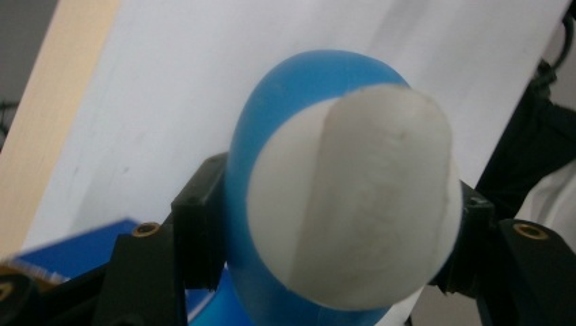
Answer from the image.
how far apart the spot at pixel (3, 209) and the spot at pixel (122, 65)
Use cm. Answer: 25.8
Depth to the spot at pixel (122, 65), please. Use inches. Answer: 14.9
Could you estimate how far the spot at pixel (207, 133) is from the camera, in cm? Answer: 37.6
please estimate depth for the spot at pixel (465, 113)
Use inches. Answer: 14.2
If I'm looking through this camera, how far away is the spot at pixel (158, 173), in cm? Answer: 38.2
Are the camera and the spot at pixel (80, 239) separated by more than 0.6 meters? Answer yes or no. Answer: No.
